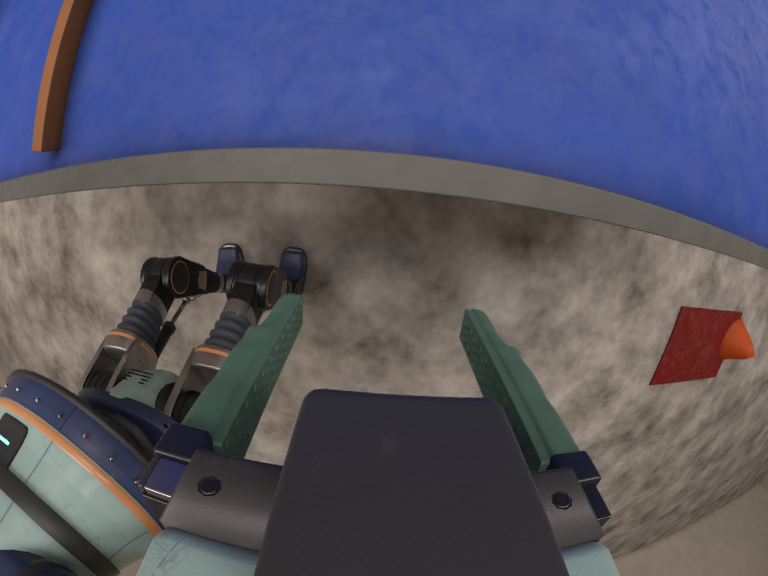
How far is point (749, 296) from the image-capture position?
127.8 cm

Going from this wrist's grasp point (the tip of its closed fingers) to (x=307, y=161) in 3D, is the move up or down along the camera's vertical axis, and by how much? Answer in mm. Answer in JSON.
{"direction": "up", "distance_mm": 115}

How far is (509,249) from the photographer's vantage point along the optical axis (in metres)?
1.21

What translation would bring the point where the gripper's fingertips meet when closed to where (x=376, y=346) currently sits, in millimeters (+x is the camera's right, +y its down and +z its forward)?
(-30, 223, 1186)

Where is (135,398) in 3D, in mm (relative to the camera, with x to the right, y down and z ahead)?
(-432, 192, 452)

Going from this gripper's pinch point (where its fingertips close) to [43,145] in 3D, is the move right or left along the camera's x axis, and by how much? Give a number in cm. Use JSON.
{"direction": "left", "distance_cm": 40.1}

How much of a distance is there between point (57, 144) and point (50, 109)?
0.05m

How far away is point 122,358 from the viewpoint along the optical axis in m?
0.55

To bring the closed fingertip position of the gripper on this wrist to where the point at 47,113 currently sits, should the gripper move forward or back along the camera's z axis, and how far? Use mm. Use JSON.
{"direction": "forward", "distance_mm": 42}

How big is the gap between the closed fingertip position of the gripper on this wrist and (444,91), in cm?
21.1

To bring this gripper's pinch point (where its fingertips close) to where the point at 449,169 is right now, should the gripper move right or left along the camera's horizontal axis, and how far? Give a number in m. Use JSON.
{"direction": "right", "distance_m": 0.052}

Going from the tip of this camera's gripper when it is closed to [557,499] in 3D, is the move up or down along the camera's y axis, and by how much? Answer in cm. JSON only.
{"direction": "down", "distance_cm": 2.7}

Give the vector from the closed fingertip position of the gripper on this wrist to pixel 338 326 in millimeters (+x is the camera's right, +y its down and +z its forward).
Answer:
(-180, 138, 1154)

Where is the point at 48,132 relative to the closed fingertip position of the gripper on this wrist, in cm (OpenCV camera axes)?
(-39.7, -19.9, 5.6)

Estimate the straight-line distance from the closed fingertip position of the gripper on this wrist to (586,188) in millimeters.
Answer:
225

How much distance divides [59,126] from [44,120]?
1.10 inches

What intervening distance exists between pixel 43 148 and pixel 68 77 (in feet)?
0.30

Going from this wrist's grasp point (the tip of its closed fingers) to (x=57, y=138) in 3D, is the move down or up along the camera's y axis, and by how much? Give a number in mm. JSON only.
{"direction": "up", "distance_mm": 197}

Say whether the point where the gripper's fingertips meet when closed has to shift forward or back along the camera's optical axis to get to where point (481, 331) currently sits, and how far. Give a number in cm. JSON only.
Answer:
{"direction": "back", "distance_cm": 2.5}

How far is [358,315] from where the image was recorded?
130.4cm
